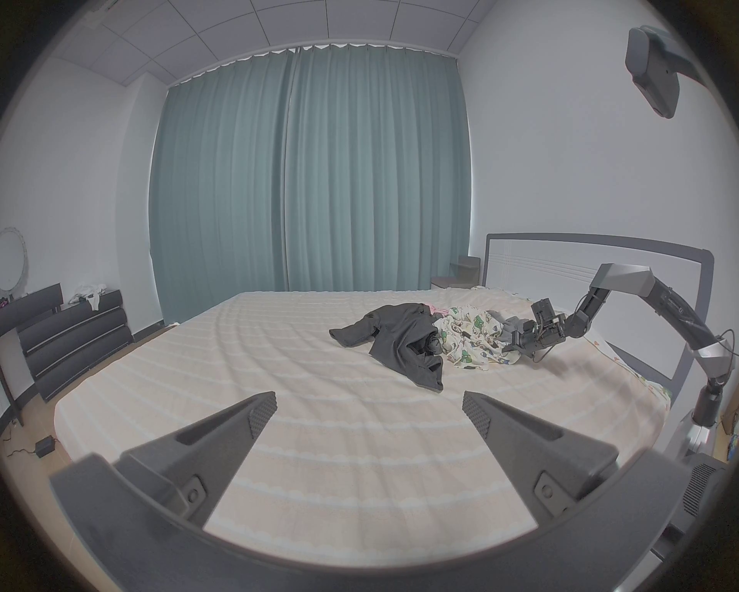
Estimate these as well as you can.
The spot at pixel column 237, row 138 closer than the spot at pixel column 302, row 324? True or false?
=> false
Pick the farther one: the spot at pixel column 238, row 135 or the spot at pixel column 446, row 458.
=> the spot at pixel column 238, row 135
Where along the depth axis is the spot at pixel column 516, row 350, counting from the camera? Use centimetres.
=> about 53.3 centimeters
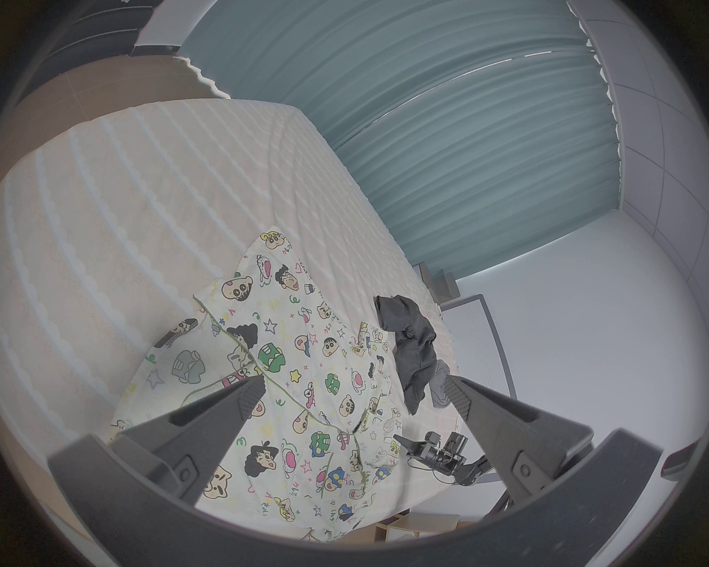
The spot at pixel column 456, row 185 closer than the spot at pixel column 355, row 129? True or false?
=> false
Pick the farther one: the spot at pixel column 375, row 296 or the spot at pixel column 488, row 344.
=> the spot at pixel column 488, row 344
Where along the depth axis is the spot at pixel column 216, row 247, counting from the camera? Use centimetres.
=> about 27.9 centimeters
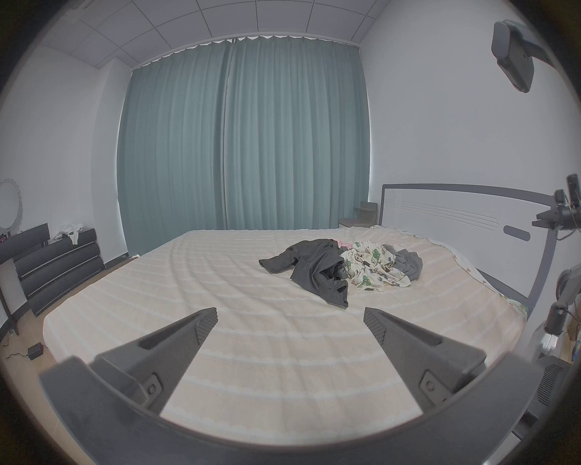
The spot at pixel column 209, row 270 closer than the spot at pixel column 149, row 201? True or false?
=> true
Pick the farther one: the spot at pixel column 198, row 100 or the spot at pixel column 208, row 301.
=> the spot at pixel column 198, row 100
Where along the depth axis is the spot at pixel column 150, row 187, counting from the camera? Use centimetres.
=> about 151.4 centimeters
